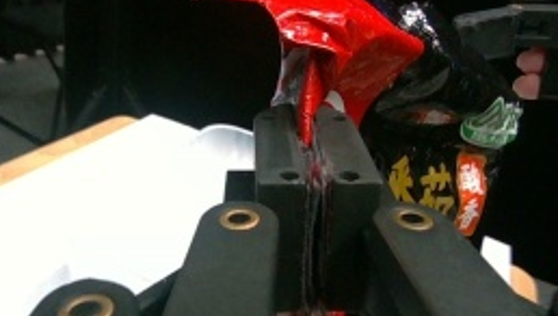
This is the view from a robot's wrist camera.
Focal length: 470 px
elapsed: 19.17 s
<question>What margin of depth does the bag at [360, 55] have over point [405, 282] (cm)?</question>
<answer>Around 4.0 centimetres, I think.</answer>
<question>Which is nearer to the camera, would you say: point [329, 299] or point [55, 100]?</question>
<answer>I'd say point [329, 299].</answer>
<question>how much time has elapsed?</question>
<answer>19.17 s</answer>
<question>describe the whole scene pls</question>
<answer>A black gripper with brass-coloured rings at its joints holds crinkled red plastic between its jaws. Behind it is a glossy black package with yellow and white Chinese lettering, and at the right edge some fingertips show next to another dark piece of hardware. A white surface and a wood-coloured edge are on the left, against a dark background.</answer>
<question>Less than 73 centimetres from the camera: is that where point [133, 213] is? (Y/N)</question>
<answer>Y</answer>
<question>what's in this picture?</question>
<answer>A black gripper is pinching shiny red plastic packaging, with a black package with Chinese characters on it just behind.</answer>
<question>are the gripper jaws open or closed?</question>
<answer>They're closed on the red plastic.</answer>
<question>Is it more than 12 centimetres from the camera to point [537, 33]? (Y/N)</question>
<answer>Y</answer>
